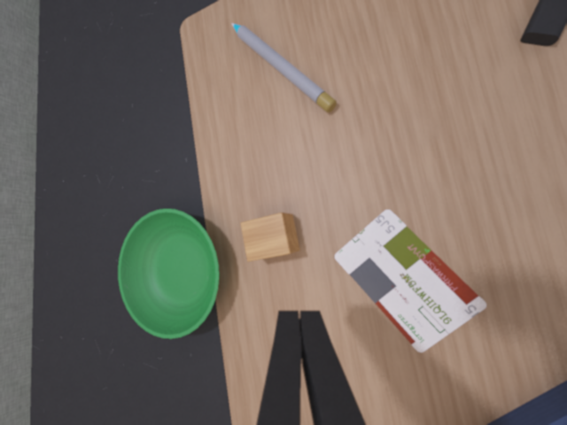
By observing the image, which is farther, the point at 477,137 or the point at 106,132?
the point at 106,132

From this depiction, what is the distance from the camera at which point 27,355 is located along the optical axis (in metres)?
0.375

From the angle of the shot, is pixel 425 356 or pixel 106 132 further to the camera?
pixel 106 132

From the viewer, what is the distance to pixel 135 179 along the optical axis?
271 millimetres

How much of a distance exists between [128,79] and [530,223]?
14.98 inches

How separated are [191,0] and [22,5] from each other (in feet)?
1.193

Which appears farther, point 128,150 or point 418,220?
point 128,150

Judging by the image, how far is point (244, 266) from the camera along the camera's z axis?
0.222 m

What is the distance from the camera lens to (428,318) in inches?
6.78

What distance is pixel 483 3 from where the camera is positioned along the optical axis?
0.565ft

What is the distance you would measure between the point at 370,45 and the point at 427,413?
0.871ft

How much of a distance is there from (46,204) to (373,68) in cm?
40.0

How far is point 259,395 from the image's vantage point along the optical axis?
8.30 inches

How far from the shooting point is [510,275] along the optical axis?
15.9 centimetres

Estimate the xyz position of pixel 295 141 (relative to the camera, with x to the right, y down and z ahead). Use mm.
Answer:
(10, -59, 212)

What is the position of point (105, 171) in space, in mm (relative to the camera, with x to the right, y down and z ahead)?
(-200, -46, 288)

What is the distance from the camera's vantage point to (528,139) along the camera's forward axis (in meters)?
0.160
